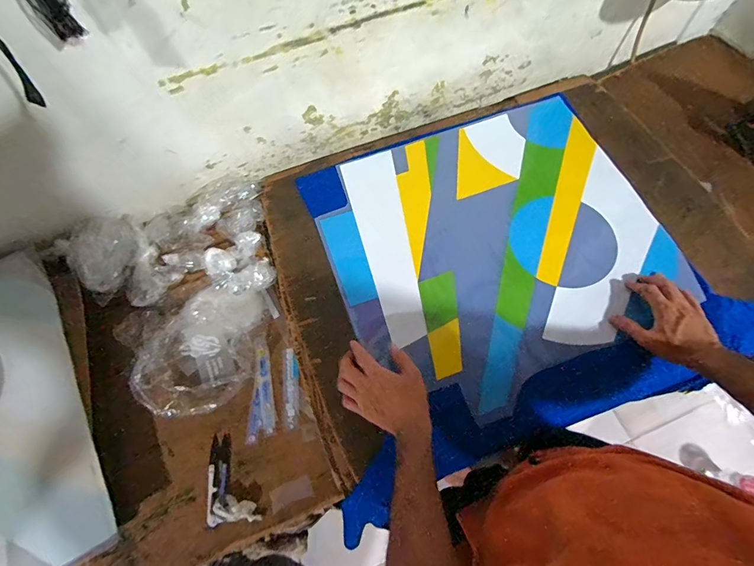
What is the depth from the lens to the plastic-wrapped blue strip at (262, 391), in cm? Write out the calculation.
Edge pixels: (263, 338), (251, 443)
Real span parallel to the image plane ≈ 17.7 cm
Span in pixels = √((263 − 251)² + (443 − 338)²) = 106 px
Focal length ≈ 370 px
Depth = focal length × real span / span in pixels = 370 × 17.7 / 106 = 61.8 cm
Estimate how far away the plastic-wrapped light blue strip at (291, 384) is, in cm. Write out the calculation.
Edge pixels: (291, 348), (290, 429)
Real span parallel to the image plane ≈ 13.5 cm
Span in pixels = √((291 − 290)² + (429 − 348)²) = 81 px
Depth = focal length × real span / span in pixels = 370 × 13.5 / 81 = 61.7 cm
